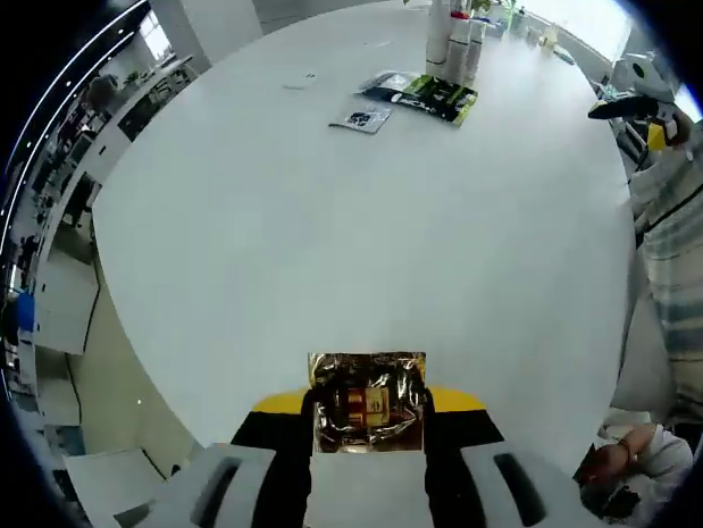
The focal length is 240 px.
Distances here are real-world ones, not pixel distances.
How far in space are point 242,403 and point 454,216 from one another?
0.845 ft

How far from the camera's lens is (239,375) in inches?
7.15

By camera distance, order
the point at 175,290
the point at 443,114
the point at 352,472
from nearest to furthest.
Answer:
1. the point at 352,472
2. the point at 175,290
3. the point at 443,114

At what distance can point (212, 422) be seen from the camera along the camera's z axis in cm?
16.8

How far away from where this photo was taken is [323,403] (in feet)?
0.33

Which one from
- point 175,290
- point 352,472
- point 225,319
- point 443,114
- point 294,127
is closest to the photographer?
point 352,472

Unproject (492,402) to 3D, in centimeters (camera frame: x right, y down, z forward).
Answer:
(11.3, 11.1, 14.6)

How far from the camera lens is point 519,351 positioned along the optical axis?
0.15 metres

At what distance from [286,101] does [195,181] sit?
7.09 inches

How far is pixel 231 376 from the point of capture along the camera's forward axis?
0.18 meters

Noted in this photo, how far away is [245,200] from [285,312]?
5.36 inches

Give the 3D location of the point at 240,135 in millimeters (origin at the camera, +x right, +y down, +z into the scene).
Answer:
(-164, -190, 289)

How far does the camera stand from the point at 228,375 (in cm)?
18.3

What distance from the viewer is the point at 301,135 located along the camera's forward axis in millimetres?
265

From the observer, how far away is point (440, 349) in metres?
0.17

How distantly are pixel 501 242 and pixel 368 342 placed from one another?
14.9 centimetres

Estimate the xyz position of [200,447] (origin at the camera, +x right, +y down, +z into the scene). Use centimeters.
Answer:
(-16.6, 18.9, 15.9)

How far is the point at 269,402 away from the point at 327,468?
12.6cm

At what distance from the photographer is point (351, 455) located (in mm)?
148

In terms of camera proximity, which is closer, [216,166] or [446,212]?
[446,212]

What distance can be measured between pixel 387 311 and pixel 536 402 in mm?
162

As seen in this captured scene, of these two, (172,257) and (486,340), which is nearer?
(486,340)

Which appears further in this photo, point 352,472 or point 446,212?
point 446,212
